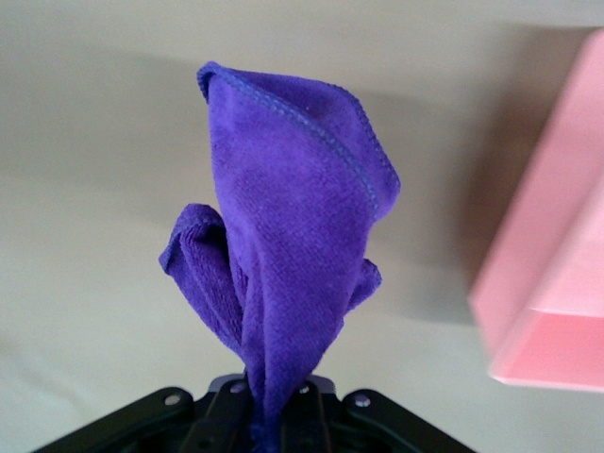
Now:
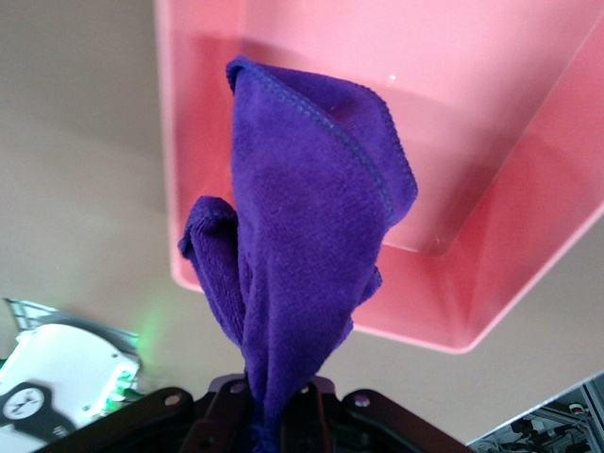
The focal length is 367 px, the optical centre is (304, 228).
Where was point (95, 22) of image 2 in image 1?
[404, 195]
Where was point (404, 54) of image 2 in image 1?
out of view
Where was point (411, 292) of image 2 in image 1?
out of view
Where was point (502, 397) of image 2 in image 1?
out of view
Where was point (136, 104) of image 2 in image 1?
[414, 243]
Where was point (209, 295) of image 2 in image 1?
moved
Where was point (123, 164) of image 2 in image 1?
[385, 286]
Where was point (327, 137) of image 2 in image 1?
moved
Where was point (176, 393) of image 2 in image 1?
on the gripper
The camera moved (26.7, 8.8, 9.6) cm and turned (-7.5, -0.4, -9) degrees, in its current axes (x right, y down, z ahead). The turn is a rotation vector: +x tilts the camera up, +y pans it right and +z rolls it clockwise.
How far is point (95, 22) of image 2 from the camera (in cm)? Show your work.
Same point in image 1: (404, 195)
Lens distortion: small
Corrected for the turn = (404, 195) rotated by (7.5, 0.4, 9) degrees = (416, 163)
Disparity in x = 416 - 95 = 321 px
Pixels from centre = 416 - 304 = 112 px
Depth = (focal length * move right - pixels from centre * move ahead) / disparity = (367 * 26.7 - 112 * 9.6) / 321 = (9798.9 - 1075.2) / 321 = 8723.7 / 321 = 27.2 cm
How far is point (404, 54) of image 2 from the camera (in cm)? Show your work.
Same point in image 1: out of view, so can't triangulate
Depth by eye ~ 25.1 cm
